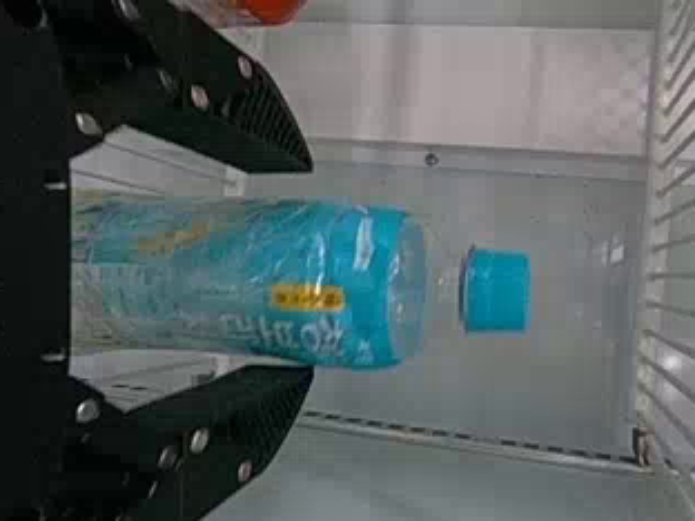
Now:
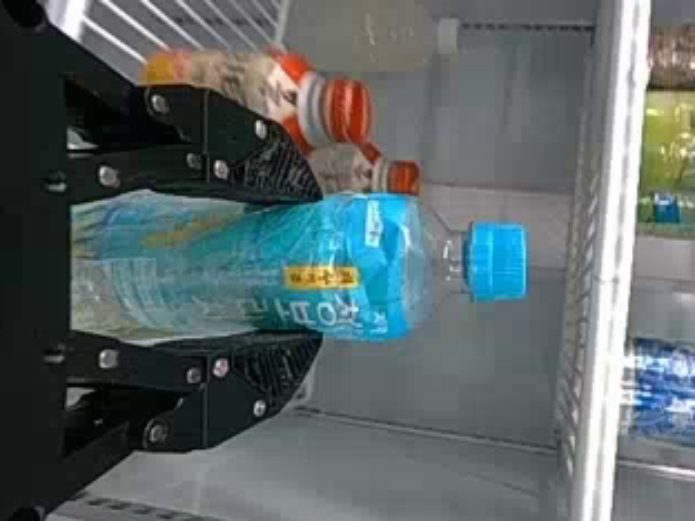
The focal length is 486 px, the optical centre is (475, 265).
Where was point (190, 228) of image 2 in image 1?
moved
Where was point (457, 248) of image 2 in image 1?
moved
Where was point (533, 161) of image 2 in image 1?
out of view
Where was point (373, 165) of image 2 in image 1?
out of view
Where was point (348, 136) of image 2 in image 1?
out of view
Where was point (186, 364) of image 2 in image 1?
on the gripper
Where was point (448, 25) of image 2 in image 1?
out of view
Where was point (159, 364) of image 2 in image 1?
on the gripper
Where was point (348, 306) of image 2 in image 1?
moved
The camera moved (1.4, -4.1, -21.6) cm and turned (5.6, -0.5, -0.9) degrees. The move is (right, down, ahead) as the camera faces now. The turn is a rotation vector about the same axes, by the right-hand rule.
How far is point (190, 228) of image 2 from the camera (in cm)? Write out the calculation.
Same point in image 1: it moved, so can't triangulate
Estimated depth: about 18.2 cm
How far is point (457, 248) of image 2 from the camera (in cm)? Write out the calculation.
Same point in image 1: it moved, so can't triangulate
Estimated depth: about 19.7 cm
